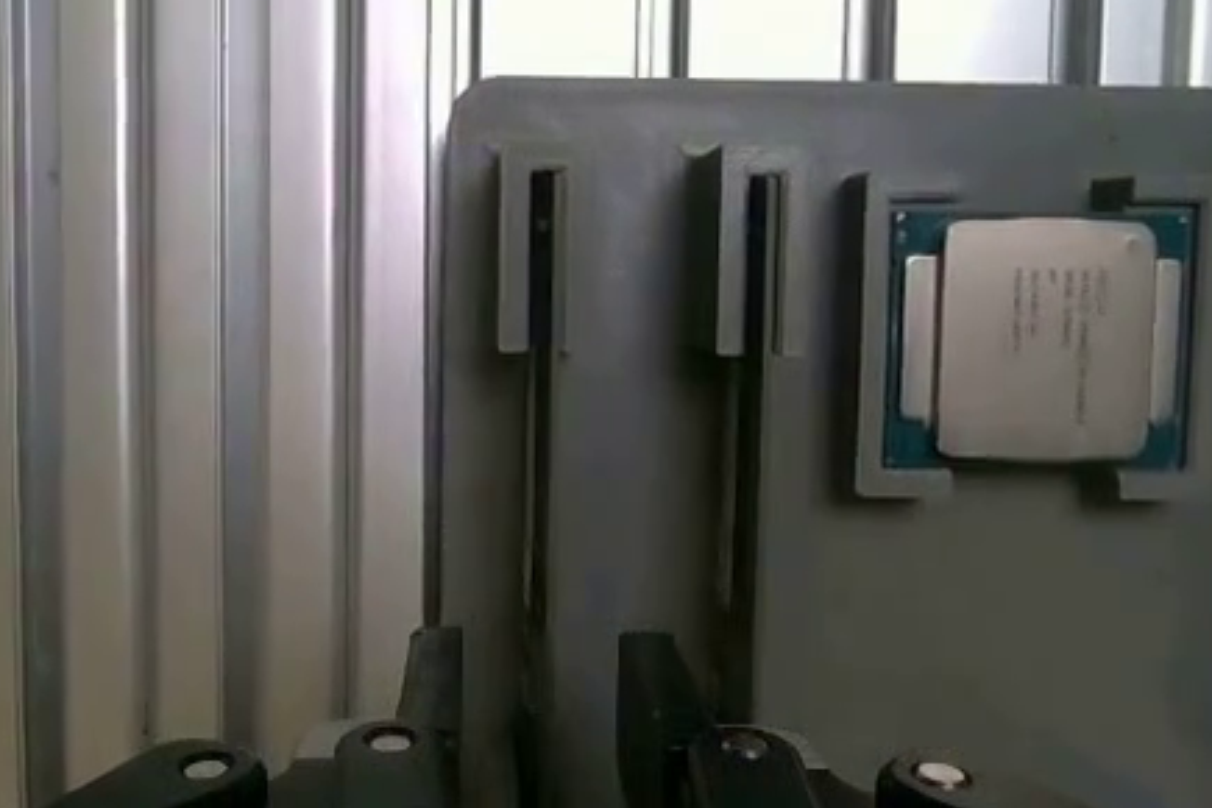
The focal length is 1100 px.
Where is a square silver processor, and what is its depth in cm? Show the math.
Location: (1049, 302)
Edges: (1044, 461), (1050, 219)
Apparent size = sqrt((1050 - 1044)**2 + (461 - 219)**2) = 242 px
Physical size ~ 4.2 cm
Depth = focal length * physical size / apparent size = 1100 * 4.2 / 242 = 19.1 cm
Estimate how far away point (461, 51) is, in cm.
21.0
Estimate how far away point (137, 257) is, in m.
0.213
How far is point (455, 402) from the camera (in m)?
0.208
